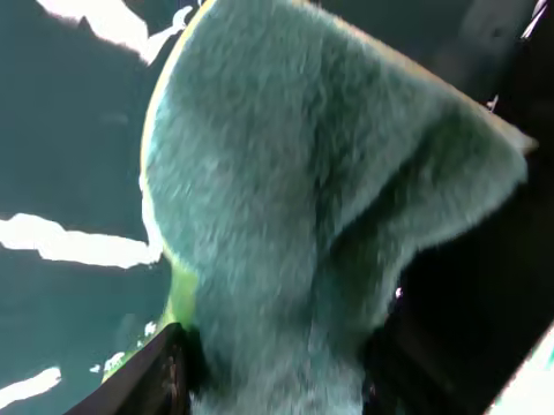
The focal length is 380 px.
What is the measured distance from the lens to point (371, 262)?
69 millimetres

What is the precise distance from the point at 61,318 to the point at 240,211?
76mm

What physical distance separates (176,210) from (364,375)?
54 millimetres

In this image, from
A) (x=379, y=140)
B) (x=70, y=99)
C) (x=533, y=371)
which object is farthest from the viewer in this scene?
(x=533, y=371)

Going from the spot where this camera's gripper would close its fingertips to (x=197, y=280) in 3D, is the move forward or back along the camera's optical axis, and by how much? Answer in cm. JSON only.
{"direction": "back", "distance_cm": 2.2}

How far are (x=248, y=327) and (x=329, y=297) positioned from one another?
18 millimetres

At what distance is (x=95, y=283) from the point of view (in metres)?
0.10

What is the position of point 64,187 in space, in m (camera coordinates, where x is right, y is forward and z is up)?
(-0.052, 0.091, 0.005)

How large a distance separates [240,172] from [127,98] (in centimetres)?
3.9

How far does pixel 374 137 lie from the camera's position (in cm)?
6.1

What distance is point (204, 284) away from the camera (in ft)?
0.24

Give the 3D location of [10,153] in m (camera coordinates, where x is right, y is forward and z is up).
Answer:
(-0.062, 0.086, 0.013)

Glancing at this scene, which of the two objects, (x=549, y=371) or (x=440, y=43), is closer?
(x=440, y=43)

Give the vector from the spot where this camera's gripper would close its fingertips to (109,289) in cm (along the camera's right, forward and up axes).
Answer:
(-4.5, 0.9, 1.1)

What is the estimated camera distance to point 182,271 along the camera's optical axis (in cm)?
7.3

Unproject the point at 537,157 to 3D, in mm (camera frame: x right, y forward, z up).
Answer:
(55, 79, 11)

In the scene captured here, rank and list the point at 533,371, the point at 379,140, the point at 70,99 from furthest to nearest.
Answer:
the point at 533,371, the point at 70,99, the point at 379,140

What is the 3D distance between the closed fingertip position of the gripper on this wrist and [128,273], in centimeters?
4.3

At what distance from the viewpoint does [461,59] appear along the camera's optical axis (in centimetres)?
9.0

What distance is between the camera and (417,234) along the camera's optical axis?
66mm

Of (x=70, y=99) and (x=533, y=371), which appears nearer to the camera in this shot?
(x=70, y=99)

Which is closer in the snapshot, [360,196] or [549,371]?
[360,196]

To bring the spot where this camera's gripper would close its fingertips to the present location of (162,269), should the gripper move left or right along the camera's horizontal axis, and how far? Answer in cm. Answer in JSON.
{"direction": "left", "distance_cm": 3.0}

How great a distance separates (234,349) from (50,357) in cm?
7.0

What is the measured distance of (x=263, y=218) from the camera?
6.6 centimetres

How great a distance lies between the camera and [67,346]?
11.1 centimetres

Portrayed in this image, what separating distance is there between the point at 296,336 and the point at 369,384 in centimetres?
2.0
